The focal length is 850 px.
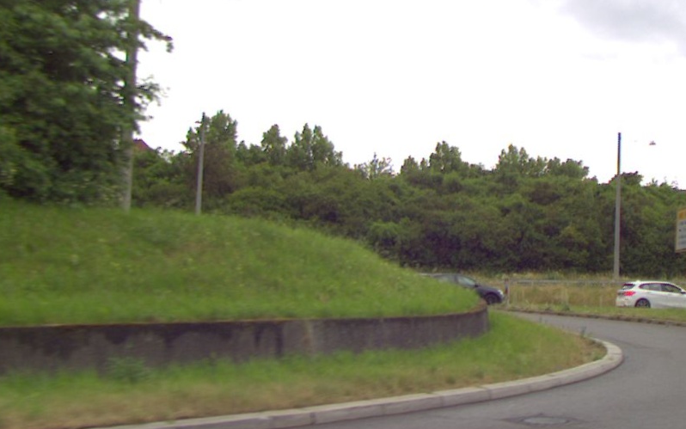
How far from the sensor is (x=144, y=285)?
12.5 meters

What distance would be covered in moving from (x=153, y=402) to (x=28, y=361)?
1.88 metres

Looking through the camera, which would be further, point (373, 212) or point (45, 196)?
point (373, 212)

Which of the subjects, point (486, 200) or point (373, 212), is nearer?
point (373, 212)

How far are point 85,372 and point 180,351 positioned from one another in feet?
4.93

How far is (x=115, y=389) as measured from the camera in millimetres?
8836

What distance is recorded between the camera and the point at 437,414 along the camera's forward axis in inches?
369

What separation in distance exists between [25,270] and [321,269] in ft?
17.1

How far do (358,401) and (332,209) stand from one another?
55.4 metres

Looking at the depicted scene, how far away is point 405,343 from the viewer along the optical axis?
512 inches

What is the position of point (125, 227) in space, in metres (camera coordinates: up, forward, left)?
(-0.22, 14.10, 3.51)

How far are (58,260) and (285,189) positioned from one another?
172ft

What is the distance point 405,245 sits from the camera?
2405 inches

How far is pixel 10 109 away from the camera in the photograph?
14538mm

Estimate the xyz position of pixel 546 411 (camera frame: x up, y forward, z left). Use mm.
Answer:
(-2195, 9647, -2362)

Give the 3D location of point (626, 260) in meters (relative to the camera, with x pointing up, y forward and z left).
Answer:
(-3.33, 61.82, -20.94)

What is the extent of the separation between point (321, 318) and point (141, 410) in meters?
4.24

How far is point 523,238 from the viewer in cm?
6176

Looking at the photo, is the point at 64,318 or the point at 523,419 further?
the point at 64,318

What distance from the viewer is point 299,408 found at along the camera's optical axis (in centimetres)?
894

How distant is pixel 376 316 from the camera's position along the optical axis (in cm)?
1271

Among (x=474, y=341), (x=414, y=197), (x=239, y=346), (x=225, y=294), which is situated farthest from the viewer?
(x=414, y=197)

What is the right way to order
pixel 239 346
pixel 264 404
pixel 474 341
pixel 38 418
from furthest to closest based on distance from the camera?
pixel 474 341, pixel 239 346, pixel 264 404, pixel 38 418
